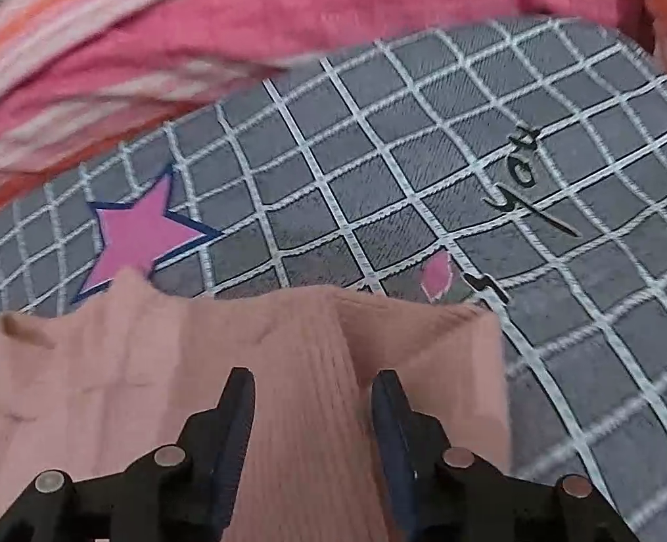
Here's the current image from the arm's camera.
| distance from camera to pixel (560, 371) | 135 mm |
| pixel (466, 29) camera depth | 247 mm |
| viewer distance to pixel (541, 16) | 238 mm |
